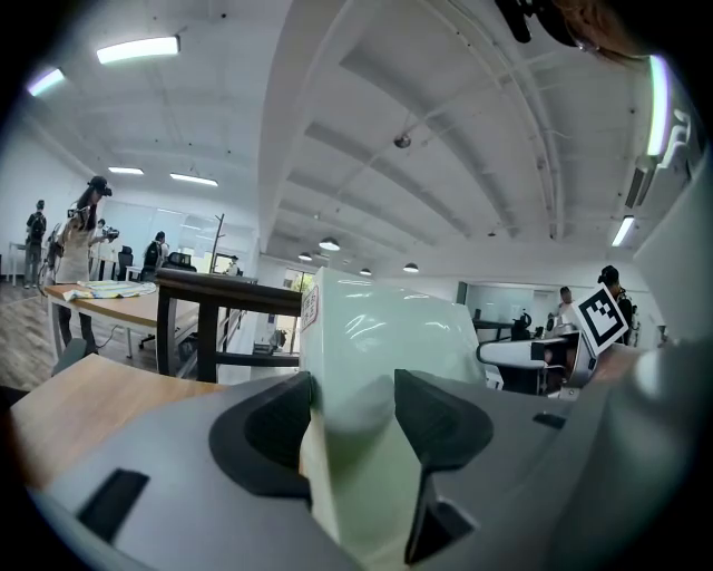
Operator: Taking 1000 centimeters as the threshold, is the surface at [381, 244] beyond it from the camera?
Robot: Nope.
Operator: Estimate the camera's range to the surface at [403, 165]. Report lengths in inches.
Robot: 119.0 inches.
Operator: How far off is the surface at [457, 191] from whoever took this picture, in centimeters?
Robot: 332.8 centimeters.
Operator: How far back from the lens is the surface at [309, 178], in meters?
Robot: 3.888 meters.
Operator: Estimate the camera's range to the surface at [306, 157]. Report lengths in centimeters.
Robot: 310.6 centimeters.
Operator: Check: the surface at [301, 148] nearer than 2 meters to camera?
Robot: Nope.
